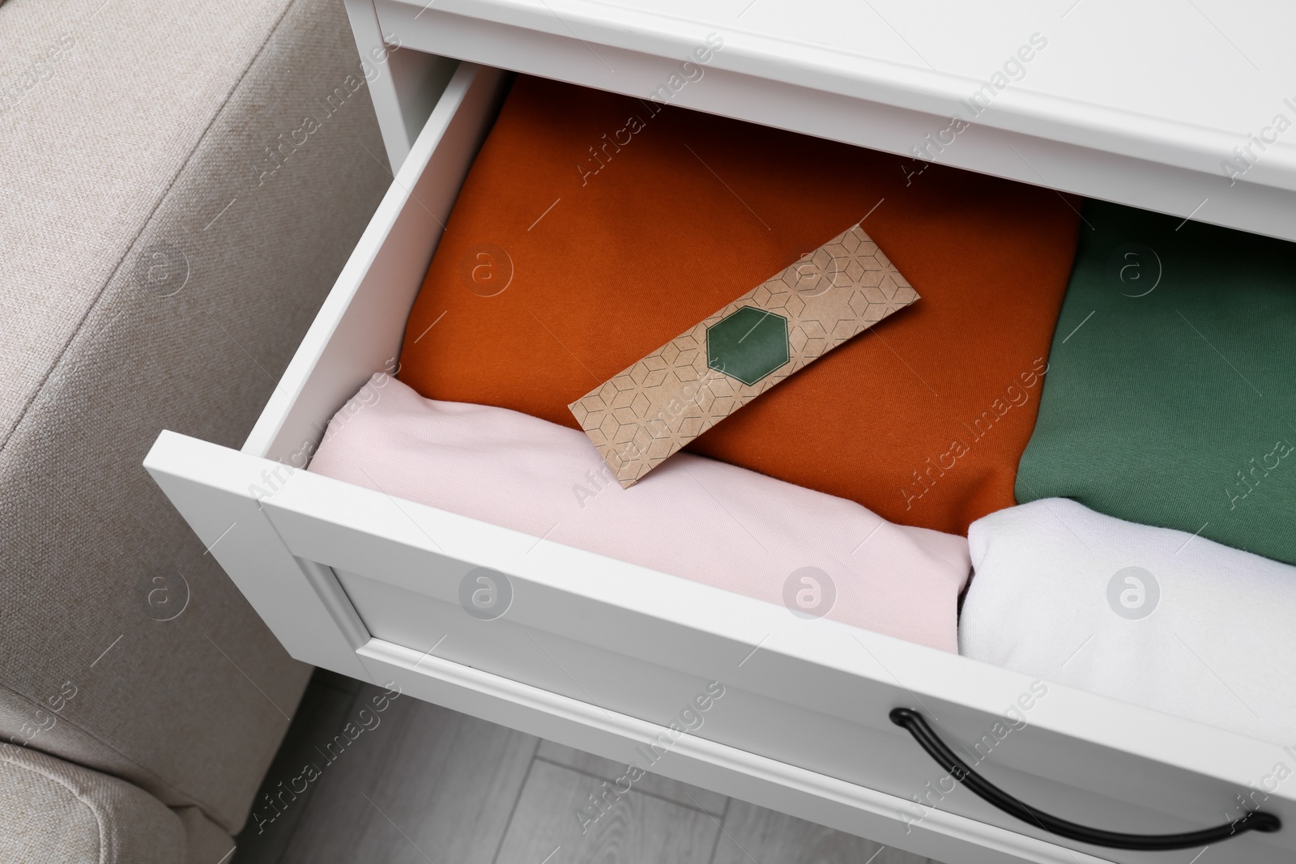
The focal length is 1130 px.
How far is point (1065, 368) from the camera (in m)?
0.52
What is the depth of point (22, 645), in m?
0.49
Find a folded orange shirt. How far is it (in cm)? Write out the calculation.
Location: (705, 237)
Edge pixels: (451, 222), (1042, 362)
Size in the image = √((1042 − 451)² + (362 − 222)²) = 607 px
True size ≈ 29.1 cm
Distance = focal length × true size / size in the image = 1130 × 29.1 / 607 = 54.2 cm
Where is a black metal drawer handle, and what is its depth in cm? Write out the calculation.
Location: (1063, 825)
Edge pixels: (892, 721), (1276, 829)
Size in the image = √((1276 − 892)² + (829 − 721)²) = 399 px
True size ≈ 13.9 cm
Distance = focal length × true size / size in the image = 1130 × 13.9 / 399 = 39.4 cm
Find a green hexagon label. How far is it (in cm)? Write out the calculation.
Location: (748, 345)
Edge pixels: (706, 354), (787, 334)
Size in the image = √((787 − 706)² + (354 − 334)²) = 83 px
True size ≈ 3.7 cm
Distance = focal length × true size / size in the image = 1130 × 3.7 / 83 = 50.4 cm
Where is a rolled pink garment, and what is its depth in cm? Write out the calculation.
Location: (652, 514)
Edge pixels: (330, 421), (958, 592)
Size in the image = √((958 − 330)² + (592 − 421)²) = 651 px
True size ≈ 27.9 cm
Distance = focal length × true size / size in the image = 1130 × 27.9 / 651 = 48.4 cm
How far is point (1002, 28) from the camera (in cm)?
42.8
